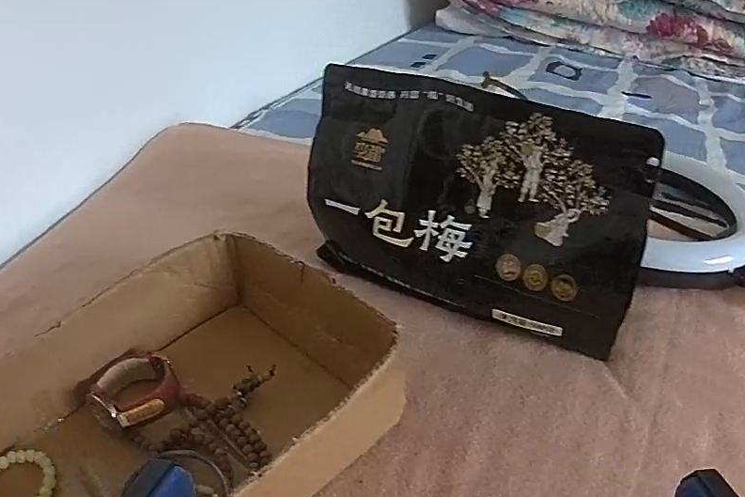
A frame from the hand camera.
i need the depth for the box near (223, 302)
Answer in inches.
Answer:
approx. 15.2 inches
width of the black printed bag near (494, 206) (inches)?
Answer:
approx. 5.6 inches
